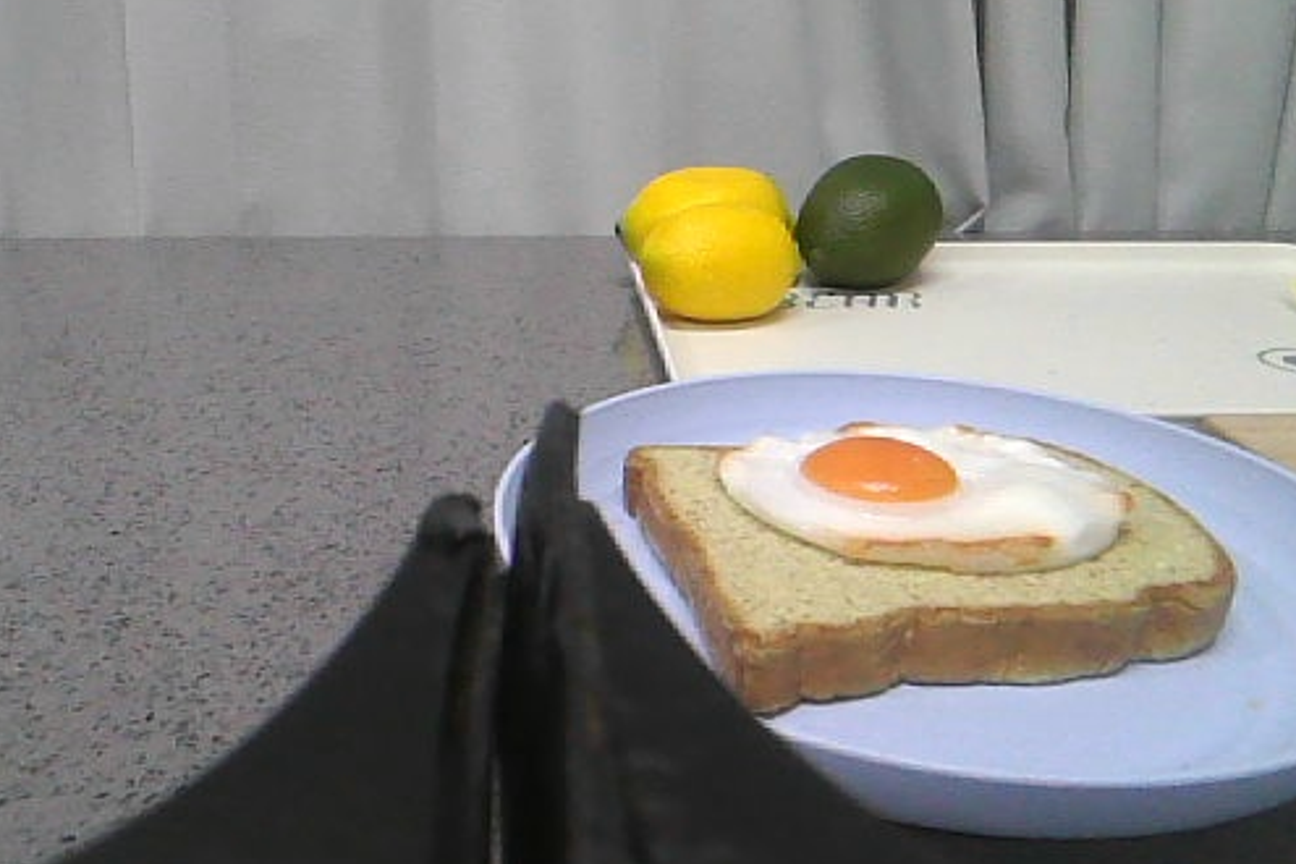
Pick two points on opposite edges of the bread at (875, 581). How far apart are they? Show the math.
Physical size ~ 13.5 cm
Edges: (674, 577), (1232, 589)
Size in the image = sqrt((1232 - 674)**2 + (589 - 577)**2) = 558 px
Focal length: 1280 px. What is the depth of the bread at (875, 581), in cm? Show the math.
Distance from the camera = focal length * physical size / size in the image = 1280 * 13.5 / 558 = 31.0 cm
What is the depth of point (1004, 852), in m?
0.257
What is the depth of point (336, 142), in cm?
78.3
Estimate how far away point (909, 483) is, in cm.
34.0
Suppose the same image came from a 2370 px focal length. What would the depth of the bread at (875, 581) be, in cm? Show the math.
Distance from the camera = focal length * physical size / size in the image = 2370 * 13.5 / 558 = 57.3 cm
